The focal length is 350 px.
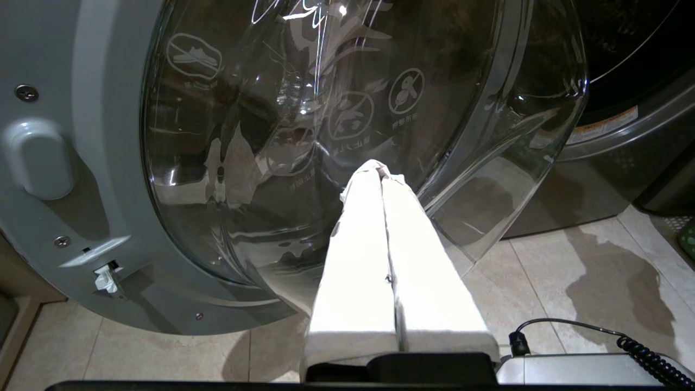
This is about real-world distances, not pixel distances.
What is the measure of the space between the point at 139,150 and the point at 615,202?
1.103 metres

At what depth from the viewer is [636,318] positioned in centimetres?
82.1

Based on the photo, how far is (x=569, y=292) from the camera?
0.866 m

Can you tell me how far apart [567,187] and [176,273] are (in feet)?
2.765

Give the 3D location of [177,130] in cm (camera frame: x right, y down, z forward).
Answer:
(-11.1, -4.5, 23.3)

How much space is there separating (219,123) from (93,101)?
7.9cm

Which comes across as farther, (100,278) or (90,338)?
(90,338)

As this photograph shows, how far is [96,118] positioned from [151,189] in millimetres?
58

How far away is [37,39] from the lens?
0.165m

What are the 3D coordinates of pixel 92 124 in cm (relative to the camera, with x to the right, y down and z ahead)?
(-14.1, -4.1, 19.6)

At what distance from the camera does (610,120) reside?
730 mm

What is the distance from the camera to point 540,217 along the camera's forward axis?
35.24 inches

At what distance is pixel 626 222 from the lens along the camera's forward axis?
1.001 m

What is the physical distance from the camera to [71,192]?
0.686 ft

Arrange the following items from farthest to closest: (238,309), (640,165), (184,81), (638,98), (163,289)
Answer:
(640,165) → (638,98) → (238,309) → (163,289) → (184,81)

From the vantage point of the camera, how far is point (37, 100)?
0.177 meters

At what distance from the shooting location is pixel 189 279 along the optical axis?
305 millimetres

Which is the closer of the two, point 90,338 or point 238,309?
point 238,309

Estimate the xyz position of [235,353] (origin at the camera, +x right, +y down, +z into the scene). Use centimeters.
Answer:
(-24.6, 34.3, 78.4)

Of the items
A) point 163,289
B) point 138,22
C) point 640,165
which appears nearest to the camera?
point 138,22

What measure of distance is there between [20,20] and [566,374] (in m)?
0.659

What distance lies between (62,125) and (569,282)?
1023 millimetres

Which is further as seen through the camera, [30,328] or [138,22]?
[30,328]
